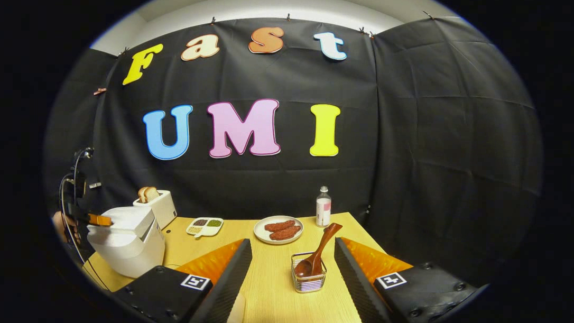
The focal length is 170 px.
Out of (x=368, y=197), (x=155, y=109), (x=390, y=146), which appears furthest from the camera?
(x=368, y=197)

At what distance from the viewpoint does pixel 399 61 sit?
0.737 meters

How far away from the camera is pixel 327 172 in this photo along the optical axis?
3.048 ft

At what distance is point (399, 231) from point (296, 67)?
1.233 m

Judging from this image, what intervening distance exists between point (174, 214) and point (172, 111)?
602 millimetres

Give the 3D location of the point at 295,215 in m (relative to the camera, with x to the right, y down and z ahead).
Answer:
(0.045, 0.346, 0.918)

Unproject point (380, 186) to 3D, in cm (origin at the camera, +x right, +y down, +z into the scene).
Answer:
(59.7, 17.6, 95.5)

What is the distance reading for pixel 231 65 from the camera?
0.734m

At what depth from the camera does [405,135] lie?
2.617ft

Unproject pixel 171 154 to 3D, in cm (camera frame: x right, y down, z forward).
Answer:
(-60.4, -4.9, 73.9)

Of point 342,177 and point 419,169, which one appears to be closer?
point 419,169

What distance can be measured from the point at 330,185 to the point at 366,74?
0.880 metres

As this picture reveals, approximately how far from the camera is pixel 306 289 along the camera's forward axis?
30.0cm

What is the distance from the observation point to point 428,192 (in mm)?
644

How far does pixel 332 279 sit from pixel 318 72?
1.082 m

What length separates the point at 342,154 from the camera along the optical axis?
93.5 cm

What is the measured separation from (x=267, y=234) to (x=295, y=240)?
0.116m

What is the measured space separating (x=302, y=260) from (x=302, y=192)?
1.846 ft

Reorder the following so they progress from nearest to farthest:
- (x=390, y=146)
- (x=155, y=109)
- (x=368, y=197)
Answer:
(x=155, y=109)
(x=390, y=146)
(x=368, y=197)

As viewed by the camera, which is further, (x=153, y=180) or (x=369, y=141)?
(x=369, y=141)

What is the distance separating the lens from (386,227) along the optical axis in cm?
86.6

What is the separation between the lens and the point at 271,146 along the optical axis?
0.841 m

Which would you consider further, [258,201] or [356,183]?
[356,183]
